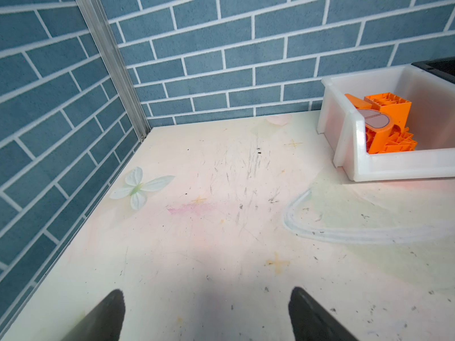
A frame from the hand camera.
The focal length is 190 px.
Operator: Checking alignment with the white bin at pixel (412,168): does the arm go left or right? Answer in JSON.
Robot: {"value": "right"}
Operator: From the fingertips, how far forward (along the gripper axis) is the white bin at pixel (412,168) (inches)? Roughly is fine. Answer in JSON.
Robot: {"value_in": 5}
